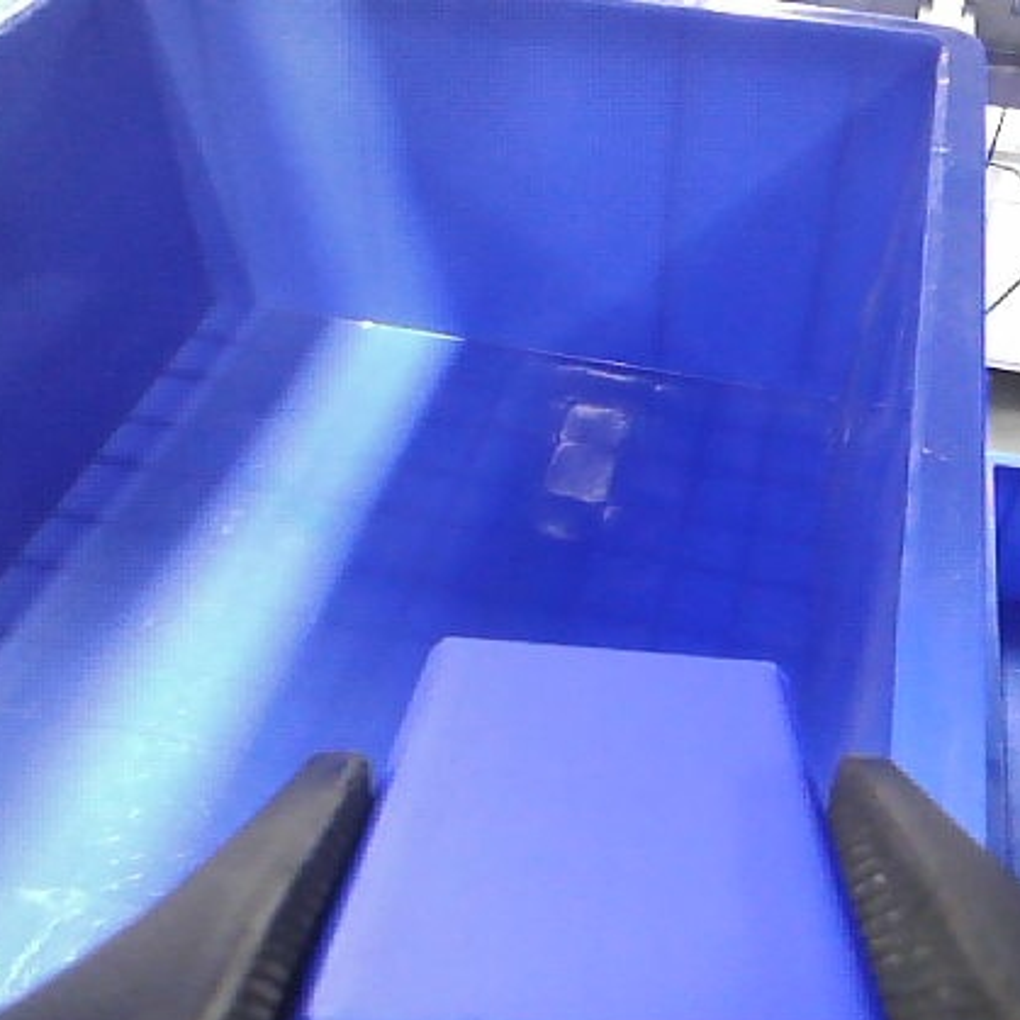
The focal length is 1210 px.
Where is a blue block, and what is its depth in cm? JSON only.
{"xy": [592, 962], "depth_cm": 8.4}
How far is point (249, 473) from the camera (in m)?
0.514
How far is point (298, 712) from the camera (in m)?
0.430
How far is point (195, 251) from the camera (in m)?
0.566
